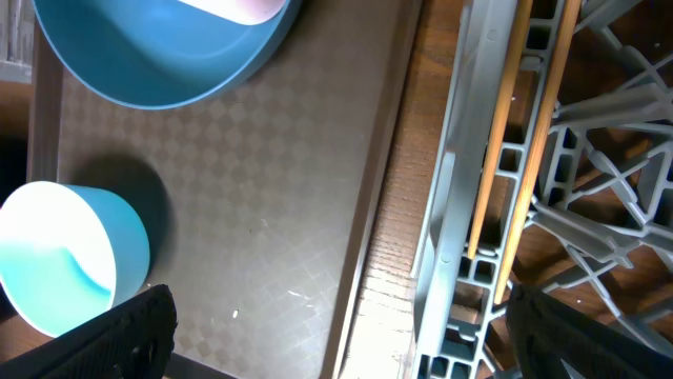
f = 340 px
Query: Could you estimate how far the point at 265,307 is from the camera?
A. 4.2 cm B. 26.0 cm C. 14.1 cm D. 7.7 cm
Result: B. 26.0 cm
Query: Depth reading at the point at 277,162?
A. 24.5 cm B. 41.4 cm C. 70.1 cm
Result: A. 24.5 cm
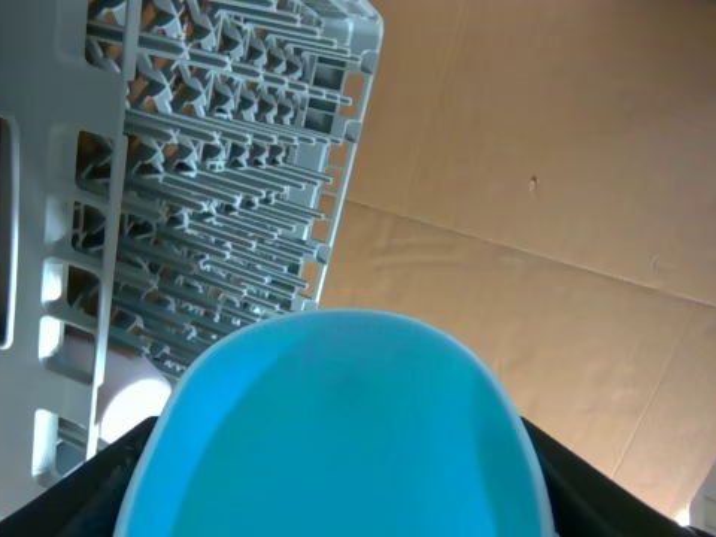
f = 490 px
Query: Could you estimate how far the point at 522,492 is from the camera?
A. 1.9 cm B. 1.0 cm C. 7.4 cm D. 3.7 cm
Result: C. 7.4 cm
Query: Depth reading at the point at 700,291?
A. 52.3 cm B. 120.6 cm C. 79.4 cm
Result: C. 79.4 cm
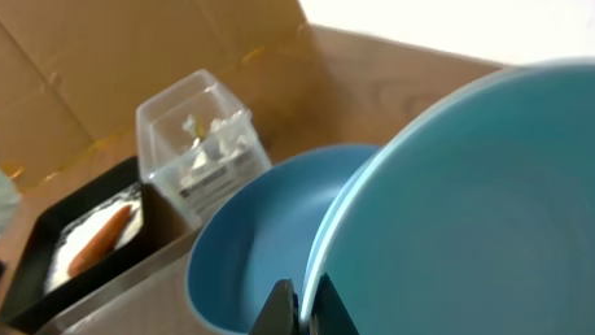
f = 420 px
Query: Could you estimate how far the point at 380,274 is from the camera?
A. 7.6 cm B. 12.1 cm
Result: B. 12.1 cm
Query: Depth reading at the point at 268,222?
A. 78.1 cm B. 41.8 cm C. 145.7 cm
Result: B. 41.8 cm
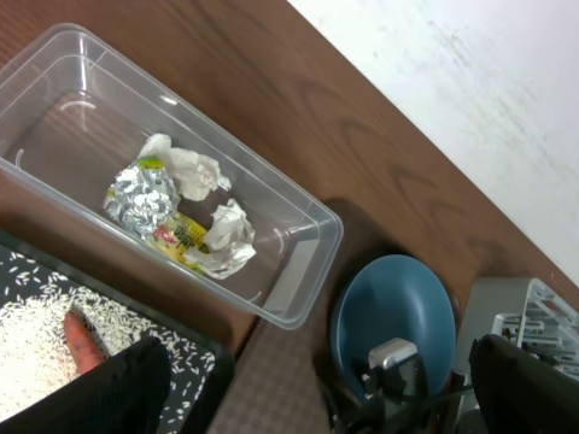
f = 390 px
Query: Could you estimate how far the point at 191,394 is from the camera?
A. 11.4 cm B. 41.4 cm C. 6.0 cm D. 21.8 cm
Result: B. 41.4 cm
Query: Depth reading at the point at 148,316?
A. 63.1 cm B. 40.8 cm
Result: B. 40.8 cm
